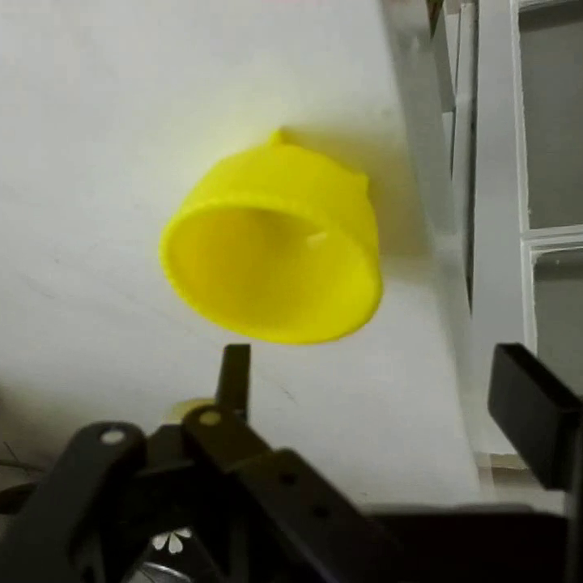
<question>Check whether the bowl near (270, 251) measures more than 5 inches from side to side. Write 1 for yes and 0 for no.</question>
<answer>0</answer>
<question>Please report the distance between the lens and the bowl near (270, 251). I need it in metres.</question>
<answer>about 0.179 metres</answer>
